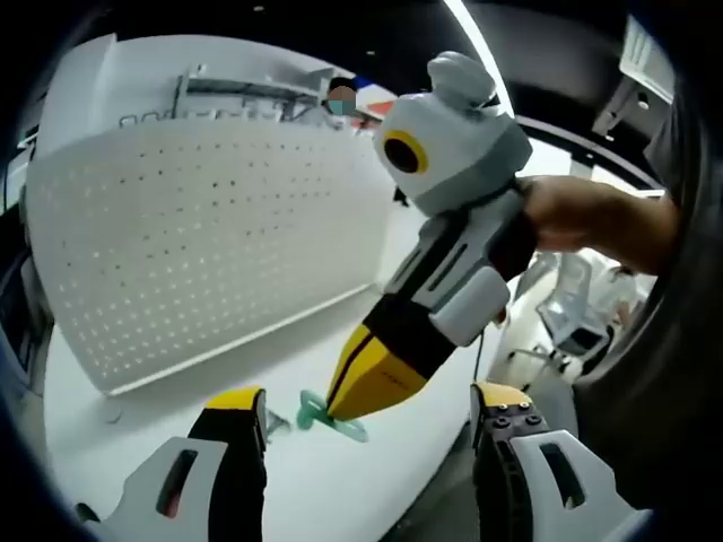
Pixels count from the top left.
Depth estimate for pixel x=341, y=481, please. (in centimeters)
21.5 cm.
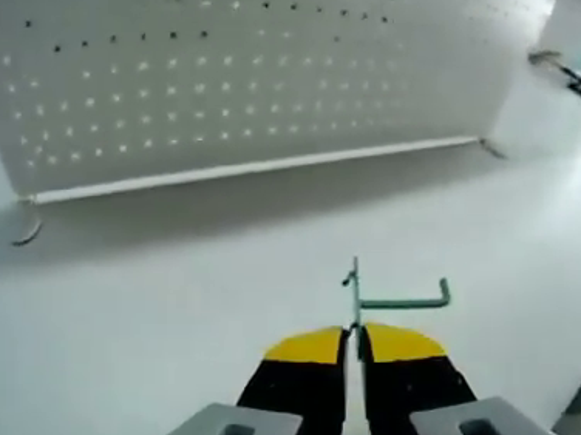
Depth estimate for pixel x=564, y=366, please. (in centimeters)
20.7 cm.
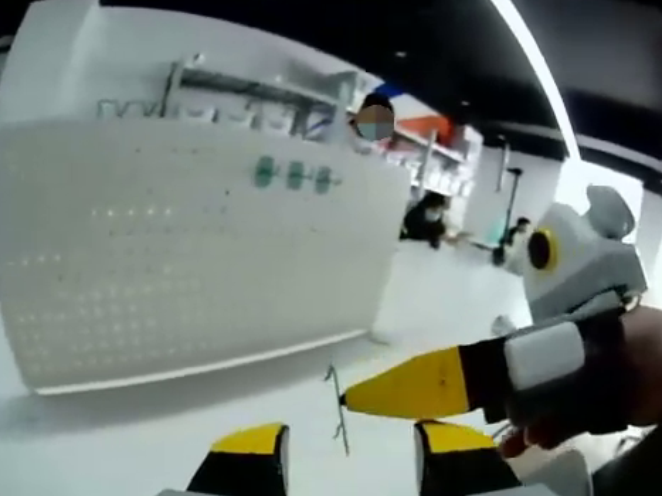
Depth estimate for pixel x=591, y=169, please. (in centimeters)
367.6 cm.
